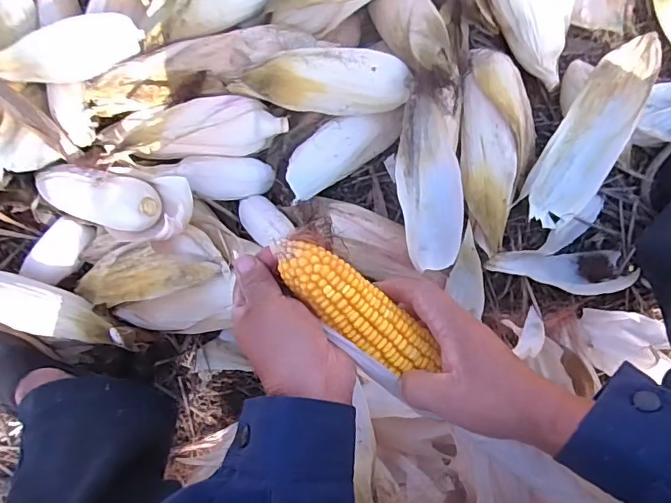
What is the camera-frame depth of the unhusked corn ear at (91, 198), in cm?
56.0
